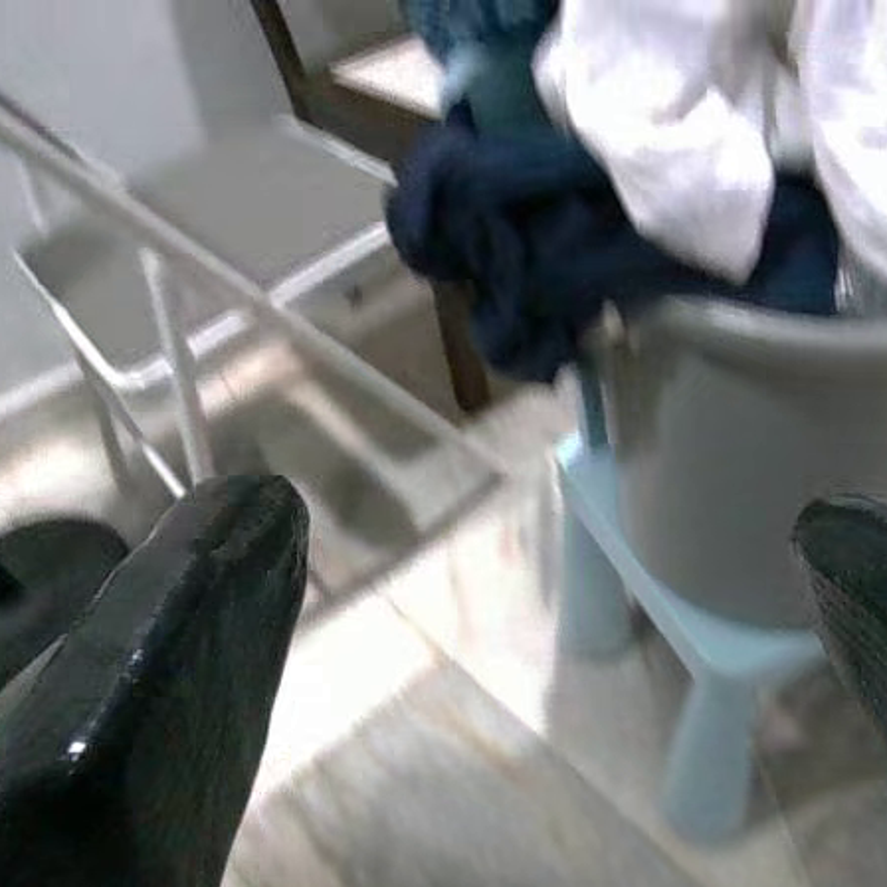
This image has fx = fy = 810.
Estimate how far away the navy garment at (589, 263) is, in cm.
46.7
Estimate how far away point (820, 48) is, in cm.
39.8
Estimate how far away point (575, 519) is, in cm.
83.5
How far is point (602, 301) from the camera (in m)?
0.43
